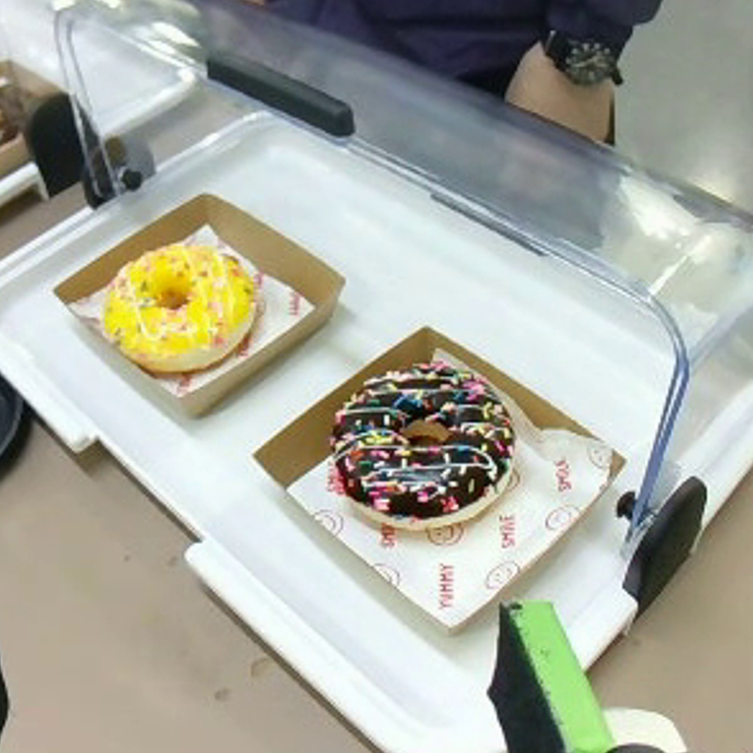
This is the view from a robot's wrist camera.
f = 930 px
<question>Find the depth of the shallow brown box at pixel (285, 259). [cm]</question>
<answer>58.9 cm</answer>
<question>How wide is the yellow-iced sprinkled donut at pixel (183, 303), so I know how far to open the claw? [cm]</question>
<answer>9.2 cm</answer>
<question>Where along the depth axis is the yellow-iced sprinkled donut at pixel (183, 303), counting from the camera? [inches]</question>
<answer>22.3 in</answer>
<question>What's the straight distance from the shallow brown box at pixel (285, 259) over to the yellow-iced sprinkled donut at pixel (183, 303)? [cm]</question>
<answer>7.2 cm</answer>
